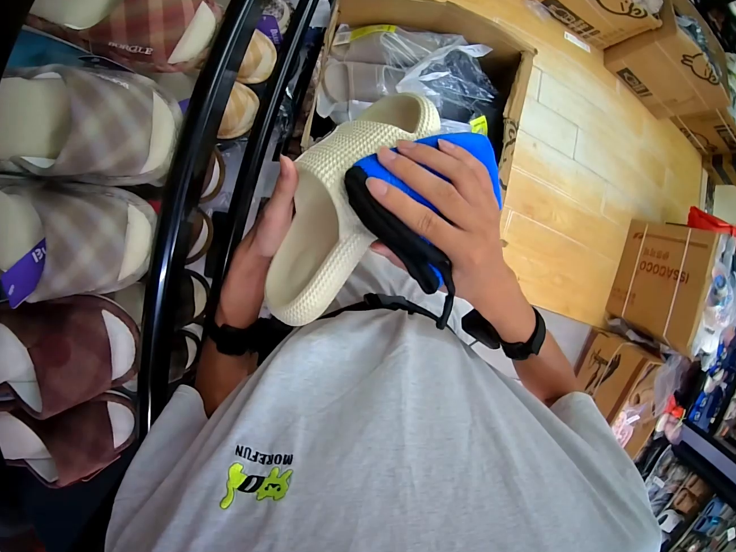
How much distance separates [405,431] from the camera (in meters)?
0.245

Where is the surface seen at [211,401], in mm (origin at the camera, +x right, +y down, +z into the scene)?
(-188, 157, 375)

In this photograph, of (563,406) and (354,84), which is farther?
(354,84)

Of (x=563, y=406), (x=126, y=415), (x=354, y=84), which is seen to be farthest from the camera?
(x=354, y=84)

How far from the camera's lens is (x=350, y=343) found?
1.101 ft

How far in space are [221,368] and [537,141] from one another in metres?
1.756

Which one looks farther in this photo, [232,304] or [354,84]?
[354,84]

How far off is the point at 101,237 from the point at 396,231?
22.9cm

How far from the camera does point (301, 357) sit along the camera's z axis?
12.03 inches

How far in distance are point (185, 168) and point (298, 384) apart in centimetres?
21.9

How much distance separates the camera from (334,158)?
25.9 centimetres

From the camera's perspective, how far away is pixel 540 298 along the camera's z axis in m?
1.664

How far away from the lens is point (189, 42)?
0.241 metres

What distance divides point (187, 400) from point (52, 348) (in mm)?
153

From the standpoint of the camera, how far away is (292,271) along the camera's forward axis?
1.088 ft

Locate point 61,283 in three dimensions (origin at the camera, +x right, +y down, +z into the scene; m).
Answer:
(-0.229, 0.007, 0.185)

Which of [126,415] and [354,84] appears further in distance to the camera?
[354,84]

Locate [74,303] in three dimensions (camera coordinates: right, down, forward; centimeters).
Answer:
(-27.2, 2.8, 23.9)

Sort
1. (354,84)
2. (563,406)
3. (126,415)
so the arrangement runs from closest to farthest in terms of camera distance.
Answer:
1. (126,415)
2. (563,406)
3. (354,84)

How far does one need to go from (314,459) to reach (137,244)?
9.64 inches

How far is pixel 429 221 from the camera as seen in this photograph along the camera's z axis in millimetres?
242

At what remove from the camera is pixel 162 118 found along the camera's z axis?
0.834 ft

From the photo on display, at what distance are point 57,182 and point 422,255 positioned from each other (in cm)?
31.3
